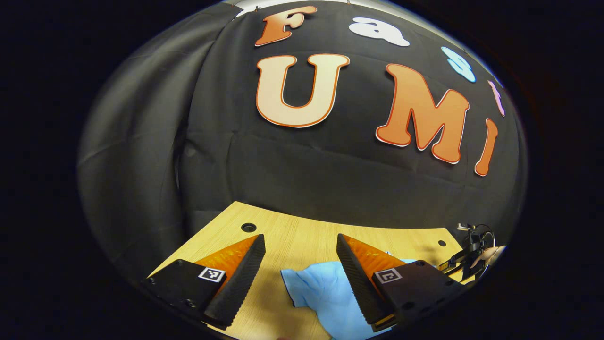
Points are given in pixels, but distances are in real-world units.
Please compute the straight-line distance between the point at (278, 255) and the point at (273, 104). The distance is about 53.5 cm.
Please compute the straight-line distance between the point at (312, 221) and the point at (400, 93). The distance is about 60.4 cm.
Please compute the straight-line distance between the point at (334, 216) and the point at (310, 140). The distance is about 33.1 cm.
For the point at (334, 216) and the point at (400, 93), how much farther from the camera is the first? Estimated 22.9 cm.
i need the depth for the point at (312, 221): 56.7 cm.
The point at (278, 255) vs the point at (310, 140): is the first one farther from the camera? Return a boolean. False
